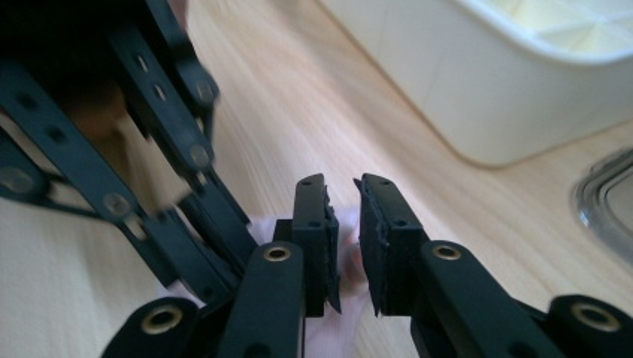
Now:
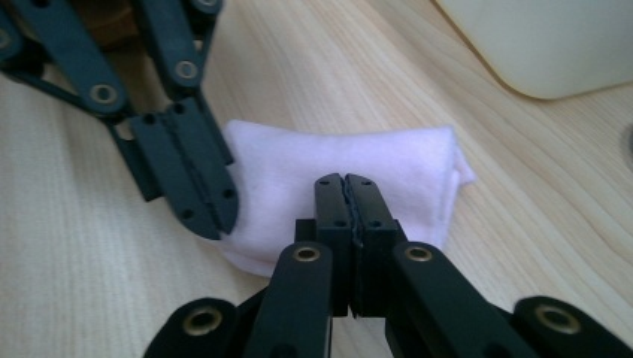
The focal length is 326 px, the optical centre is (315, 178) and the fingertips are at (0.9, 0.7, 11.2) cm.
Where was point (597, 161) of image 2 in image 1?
[550, 222]
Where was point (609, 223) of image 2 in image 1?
[564, 284]
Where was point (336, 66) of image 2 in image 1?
[301, 152]
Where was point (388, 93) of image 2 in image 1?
[351, 174]
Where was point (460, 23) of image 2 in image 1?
[413, 100]
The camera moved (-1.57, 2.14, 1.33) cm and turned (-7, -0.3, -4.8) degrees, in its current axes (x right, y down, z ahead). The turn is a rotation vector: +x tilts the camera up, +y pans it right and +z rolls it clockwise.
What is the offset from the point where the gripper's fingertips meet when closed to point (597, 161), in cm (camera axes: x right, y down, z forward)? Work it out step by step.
In image 1: (550, 222)
Lens distortion: small
Corrected for the turn = (550, 222) rotated by (7, 0.3, 4.8) degrees = (547, 201)
Parallax in x = 547 - 597 = -50 px
Pixels from centre = 547 - 315 = 232 px
Depth = (focal length * move right - pixels from centre * move ahead) / parallax = (326 * (-1.57) - 232 * 1.33) / (-50) = (-511.82 - 308.56) / (-50) = -820.38 / (-50) = 16.4 cm
Right of the camera ~ 14.4 cm
Down from the camera ~ -0.9 cm
From the fingertips = (right, down, depth) - fingertips = (14.4, -0.9, 16.4) - (0.9, 0.7, 11.2) = (13.5, -1.6, 5.2) cm
Between the fingers? no
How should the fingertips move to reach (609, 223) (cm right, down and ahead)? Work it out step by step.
In image 1: (564, 284)
Lens distortion: small
Corrected for the turn = (564, 284) rotated by (7, 0.3, 4.8) degrees = (550, 261)
Parallax in x = 550 - 609 = -59 px
Pixels from centre = 550 - 315 = 235 px
Depth = (focal length * move right - pixels from centre * move ahead) / parallax = (326 * (-1.57) - 235 * 1.33) / (-59) = (-511.82 - 312.55) / (-59) = -824.37 / (-59) = 14.0 cm
Right of the camera ~ 12.8 cm
Down from the camera ~ 1.9 cm
From the fingertips = (right, down, depth) - fingertips = (12.8, 1.9, 14.0) - (0.9, 0.7, 11.2) = (11.9, 1.2, 2.8) cm
Between the fingers? no
